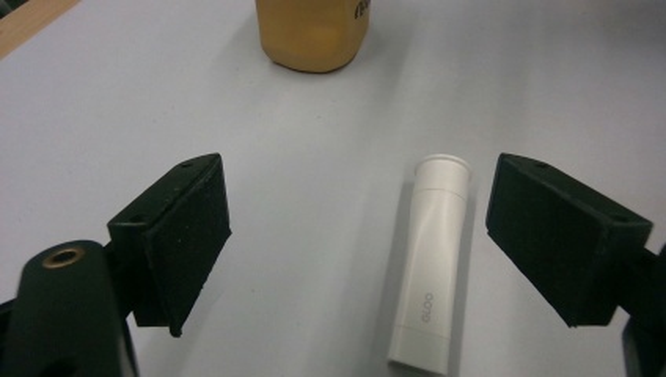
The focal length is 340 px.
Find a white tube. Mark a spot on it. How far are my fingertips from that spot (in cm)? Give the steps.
Where the fingertips would meet: at (363, 194), depth ~ 11.2 cm
White tube: at (421, 327), depth ~ 12.0 cm
Forward = object depth - fingertip depth = 12.0 - 11.2 = 0.8 cm
Right of the fingertips ~ 2.1 cm
Down from the fingertips ~ 4.7 cm
Total distance = sqrt(forward**2 + right**2 + down**2) = sqrt(0.8**2 + 2.1**2 + 4.7**2) = 5.2 cm
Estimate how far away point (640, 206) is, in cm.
16.2
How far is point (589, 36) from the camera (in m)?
0.231
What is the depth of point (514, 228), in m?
0.092
